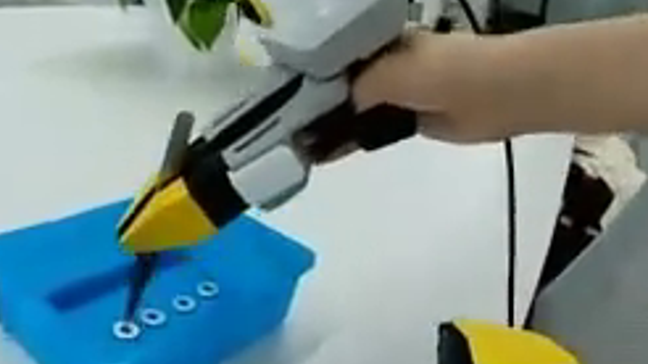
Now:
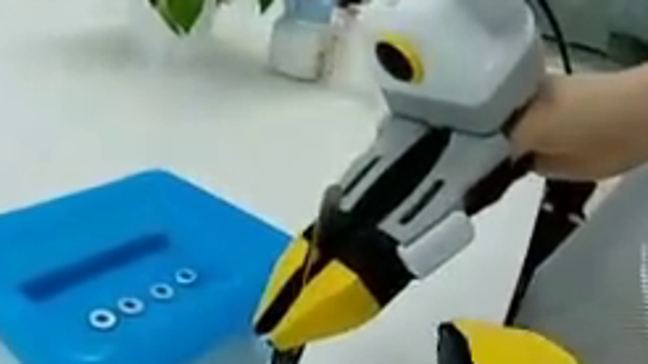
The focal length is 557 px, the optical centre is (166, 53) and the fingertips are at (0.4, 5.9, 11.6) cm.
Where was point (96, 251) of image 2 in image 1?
[119, 264]
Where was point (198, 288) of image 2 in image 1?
[220, 301]
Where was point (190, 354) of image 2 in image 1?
out of view
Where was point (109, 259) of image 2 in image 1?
[131, 272]
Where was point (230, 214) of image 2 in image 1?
[251, 229]
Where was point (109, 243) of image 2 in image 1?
[132, 257]
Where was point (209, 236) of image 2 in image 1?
[230, 250]
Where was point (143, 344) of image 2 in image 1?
[164, 354]
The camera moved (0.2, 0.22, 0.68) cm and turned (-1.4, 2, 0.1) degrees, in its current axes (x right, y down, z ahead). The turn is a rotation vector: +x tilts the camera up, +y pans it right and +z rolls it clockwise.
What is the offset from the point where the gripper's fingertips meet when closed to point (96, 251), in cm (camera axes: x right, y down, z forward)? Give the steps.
Match in image 1: (119, 264)
Lens distortion: small
Corrected for the turn = (119, 264) rotated by (1.4, -2, -0.1) degrees = (100, 249)
Disparity in x = 100 - 96 = 4 px, too small to triangulate
Estimated depth ≈ 35.2 cm
Right of the camera ≈ -4.7 cm
Down from the camera ≈ 13.2 cm
Offset = (right, down, depth) - fingertips = (-4.7, 13.2, 35.2) - (0.4, 5.9, 11.6) = (-5.1, 7.3, 23.6) cm
Would the fingertips close on that exact spot? no
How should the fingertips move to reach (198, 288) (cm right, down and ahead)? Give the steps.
Match in image 1: (220, 301)
Lens distortion: too large to triangulate
Estimated depth ≈ 33.5 cm
Right of the camera ≈ 2.1 cm
Down from the camera ≈ 15.1 cm
Offset = (right, down, depth) - fingertips = (2.1, 15.1, 33.5) - (0.4, 5.9, 11.6) = (1.7, 9.2, 21.9) cm
Would the fingertips close on that exact spot? no
